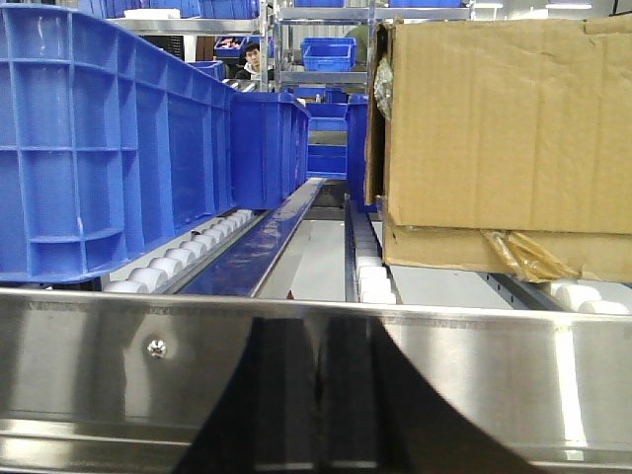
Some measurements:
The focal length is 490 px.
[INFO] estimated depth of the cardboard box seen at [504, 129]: 371 mm
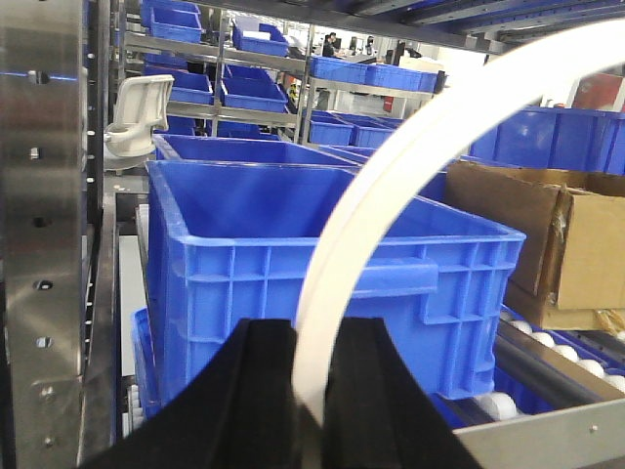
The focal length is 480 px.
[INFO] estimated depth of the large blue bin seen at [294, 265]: 381 mm
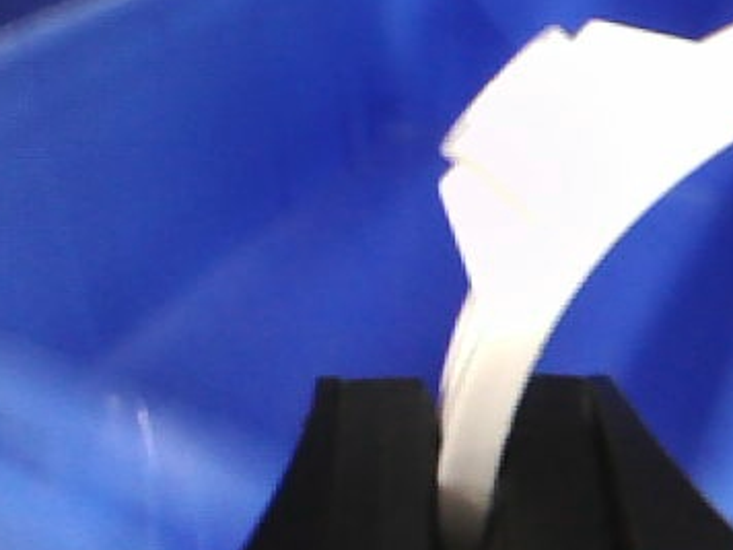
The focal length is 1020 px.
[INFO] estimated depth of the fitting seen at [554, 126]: 108 mm
